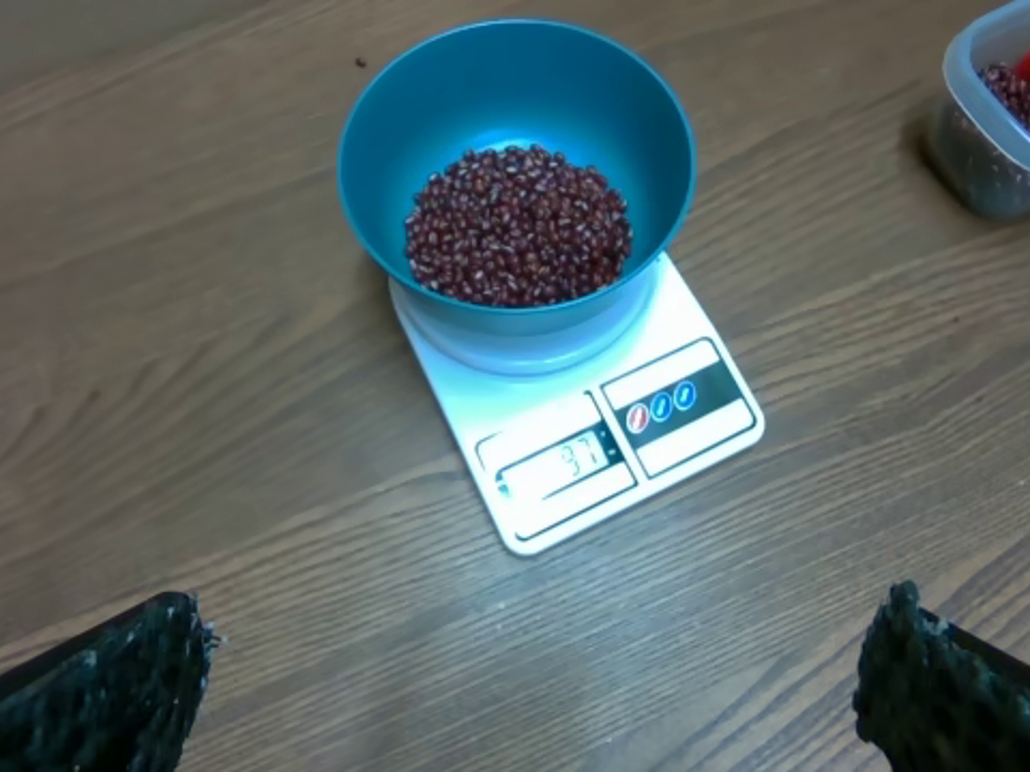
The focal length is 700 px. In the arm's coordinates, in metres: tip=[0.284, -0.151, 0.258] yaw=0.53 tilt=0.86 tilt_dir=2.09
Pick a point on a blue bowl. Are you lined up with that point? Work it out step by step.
Blue bowl: at (516, 82)
Spot straight below the gripper: (532, 669)
Gap right in the picture ≈ -0.015 m
Gap up in the picture ≈ 0.294 m
Picture right, in the arm's axes = (cos(yaw), sin(yaw)) = (cos(0.53), sin(0.53)) = (0.863, 0.506)
Picture up, in the arm's axes = (-sin(yaw), cos(yaw)) = (-0.506, 0.863)
Move = gap right × picture right + gap up × picture up = -0.015 × (0.863, 0.506) + 0.294 × (-0.506, 0.863) = (-0.162, 0.246) m
Target = tip + move = (0.284, -0.151) + (-0.162, 0.246) = (0.122, 0.095) m
Distance to move = √((-0.162)² + 0.246²) = 0.295 m
Lined up (within 0.02 m)? 0.295 ≥ 0.02, so no
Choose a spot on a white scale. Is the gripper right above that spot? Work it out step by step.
White scale: at (601, 408)
Spot straight below the gripper: (532, 669)
Gap right in the picture ≈ 0.034 m
Gap up in the picture ≈ 0.127 m
Picture right, in the arm's axes = (cos(yaw), sin(yaw)) = (cos(0.53), sin(0.53)) = (0.863, 0.506)
Picture up, in the arm's axes = (-sin(yaw), cos(yaw)) = (-0.506, 0.863)
Move = gap right × picture right + gap up × picture up = 0.034 × (0.863, 0.506) + 0.127 × (-0.506, 0.863) = (-0.035, 0.127) m
Target = tip + move = (0.284, -0.151) + (-0.035, 0.127) = (0.249, -0.024) m
Distance to move = √((-0.035)² + 0.127²) = 0.132 m
Lined up (within 0.02 m)? 0.132 ≥ 0.02, so no
